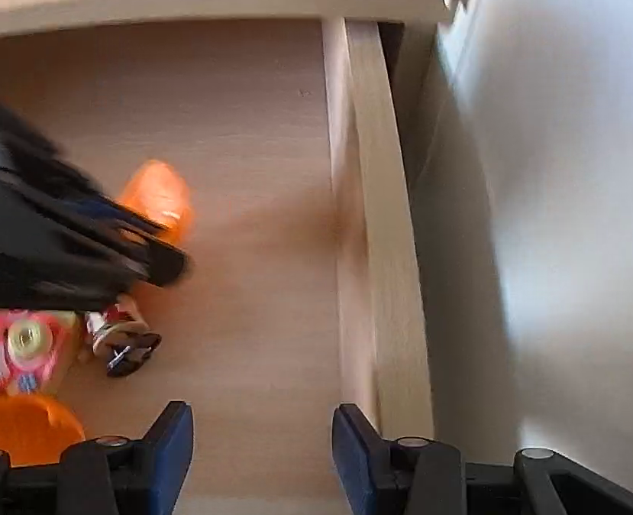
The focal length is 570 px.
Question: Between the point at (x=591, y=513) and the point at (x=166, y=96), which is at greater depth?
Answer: The point at (x=166, y=96) is the more distant one.

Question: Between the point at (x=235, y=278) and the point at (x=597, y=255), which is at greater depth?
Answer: The point at (x=235, y=278) is the more distant one.

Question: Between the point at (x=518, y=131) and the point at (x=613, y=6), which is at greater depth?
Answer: The point at (x=518, y=131) is the more distant one.

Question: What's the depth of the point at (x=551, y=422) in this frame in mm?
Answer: Close to 174 millimeters.

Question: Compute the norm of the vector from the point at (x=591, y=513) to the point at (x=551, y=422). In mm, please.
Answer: approx 109 millimeters

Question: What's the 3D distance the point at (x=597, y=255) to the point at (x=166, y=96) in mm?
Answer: 297 millimeters or so.

